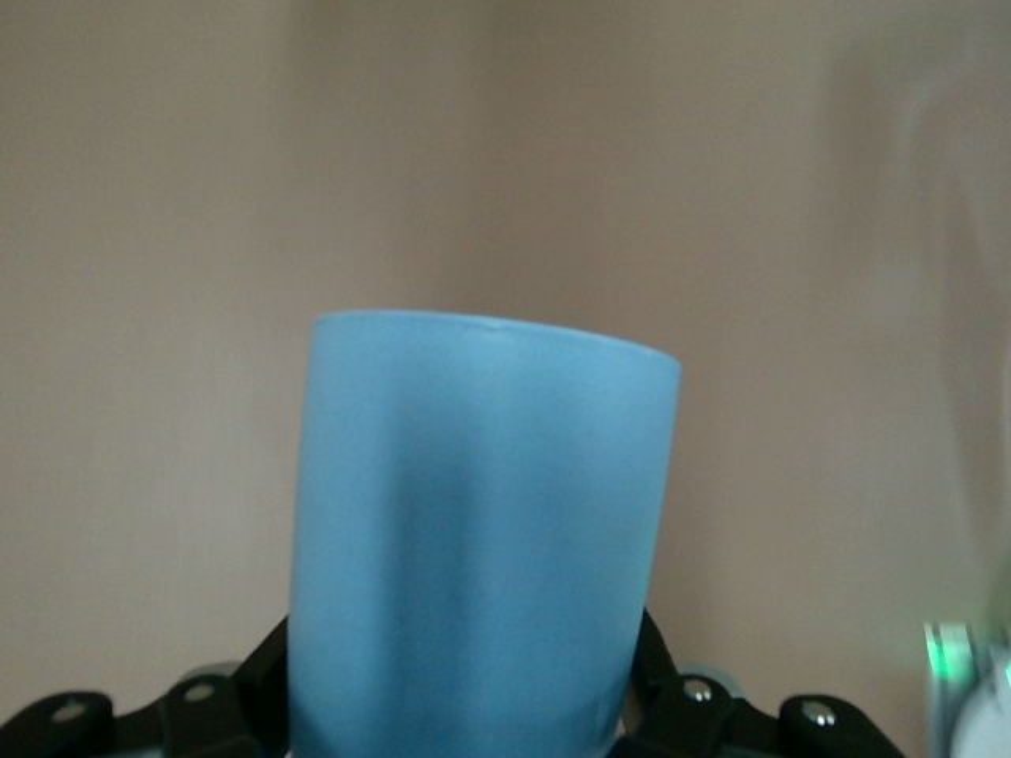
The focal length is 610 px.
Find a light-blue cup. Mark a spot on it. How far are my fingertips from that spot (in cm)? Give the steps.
Where the fingertips would meet: pixel (472, 617), depth ≈ 16.4 cm
Light-blue cup: pixel (482, 466), depth ≈ 9.2 cm
Forward = object depth − fingertip depth = 9.2 − 16.4 = -7.2 cm
Right of the fingertips ≈ 0.6 cm
Down from the fingertips ≈ -5.0 cm
Straight-line distance = √(forward² + right² + down²) = √((-7.2)² + 0.6² + (-5.0)²) = 8.8 cm
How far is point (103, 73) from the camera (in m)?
0.39
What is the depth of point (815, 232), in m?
0.53
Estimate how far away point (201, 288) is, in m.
0.39
